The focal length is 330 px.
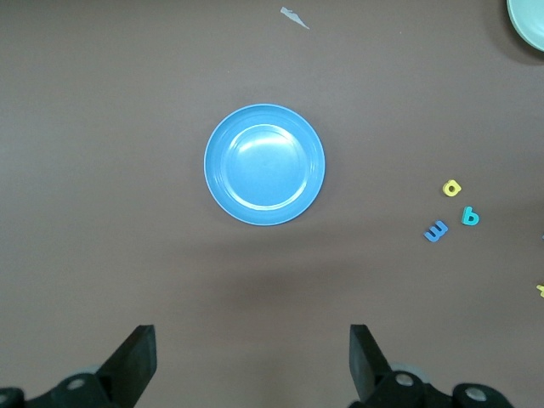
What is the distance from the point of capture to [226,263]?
584mm

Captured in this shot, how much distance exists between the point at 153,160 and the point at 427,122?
0.47 metres

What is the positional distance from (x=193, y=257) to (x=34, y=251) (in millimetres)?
289

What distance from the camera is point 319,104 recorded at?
0.55 metres

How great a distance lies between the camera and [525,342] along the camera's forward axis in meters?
0.59

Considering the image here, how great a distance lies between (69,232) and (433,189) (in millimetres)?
641

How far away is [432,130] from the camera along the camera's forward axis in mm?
547

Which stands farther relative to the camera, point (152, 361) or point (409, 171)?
point (409, 171)

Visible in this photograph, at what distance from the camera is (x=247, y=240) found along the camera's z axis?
1.895 ft

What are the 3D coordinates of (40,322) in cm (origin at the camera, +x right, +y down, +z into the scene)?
(-43.5, 21.3, 60.7)

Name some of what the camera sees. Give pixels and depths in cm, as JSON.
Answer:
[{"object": "pale green plate", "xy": [530, 21], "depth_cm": 51.3}, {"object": "blue plate", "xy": [264, 164], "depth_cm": 55.3}]

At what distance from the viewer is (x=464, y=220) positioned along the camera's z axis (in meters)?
0.56

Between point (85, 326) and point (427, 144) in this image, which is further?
point (85, 326)

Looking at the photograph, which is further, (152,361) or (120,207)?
(120,207)

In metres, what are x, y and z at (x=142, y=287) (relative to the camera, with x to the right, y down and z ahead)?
(-0.239, 0.145, 0.593)

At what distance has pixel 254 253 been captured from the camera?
581 mm

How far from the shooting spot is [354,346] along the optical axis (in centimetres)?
14.1

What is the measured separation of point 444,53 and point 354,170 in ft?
0.77
